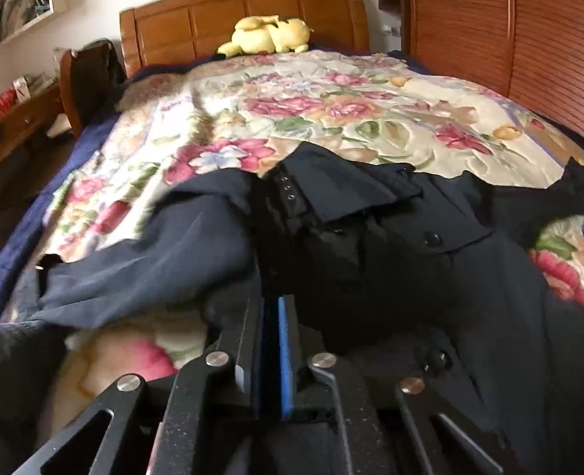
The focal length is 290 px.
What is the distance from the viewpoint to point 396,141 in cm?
53.9

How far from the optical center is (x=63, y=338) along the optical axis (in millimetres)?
229

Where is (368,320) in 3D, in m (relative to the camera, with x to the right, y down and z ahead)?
(0.071, 0.077, 0.252)

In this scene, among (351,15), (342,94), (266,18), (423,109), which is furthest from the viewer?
(351,15)

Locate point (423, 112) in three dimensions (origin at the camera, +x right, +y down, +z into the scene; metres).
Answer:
(0.372, -0.345, 0.686)

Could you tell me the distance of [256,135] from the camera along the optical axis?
596mm

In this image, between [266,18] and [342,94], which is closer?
[342,94]

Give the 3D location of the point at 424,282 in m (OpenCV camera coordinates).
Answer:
(0.142, 0.048, 0.281)

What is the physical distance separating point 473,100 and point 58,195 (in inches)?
44.15

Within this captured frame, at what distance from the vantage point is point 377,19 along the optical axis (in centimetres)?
146.6

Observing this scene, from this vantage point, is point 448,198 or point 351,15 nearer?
point 448,198

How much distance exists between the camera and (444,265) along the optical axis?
11.62 inches

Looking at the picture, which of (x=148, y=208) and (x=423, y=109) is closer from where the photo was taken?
(x=148, y=208)

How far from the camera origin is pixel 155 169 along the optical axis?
51.3 cm

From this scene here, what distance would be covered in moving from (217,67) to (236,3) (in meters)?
0.535

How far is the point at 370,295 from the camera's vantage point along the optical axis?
0.273 meters

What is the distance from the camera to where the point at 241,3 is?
3.947 ft

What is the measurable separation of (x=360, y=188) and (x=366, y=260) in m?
0.102

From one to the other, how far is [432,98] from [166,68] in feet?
4.088

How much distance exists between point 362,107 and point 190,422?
2.600 ft

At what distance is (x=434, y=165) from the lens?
0.470m

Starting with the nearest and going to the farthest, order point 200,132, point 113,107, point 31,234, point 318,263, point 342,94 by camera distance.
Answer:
1. point 318,263
2. point 31,234
3. point 200,132
4. point 342,94
5. point 113,107

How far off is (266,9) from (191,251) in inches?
67.09
